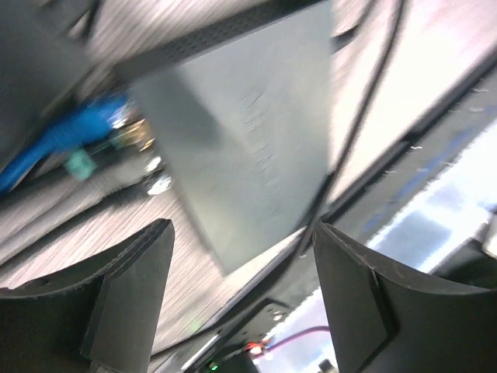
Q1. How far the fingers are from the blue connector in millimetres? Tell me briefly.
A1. It's 81 mm.

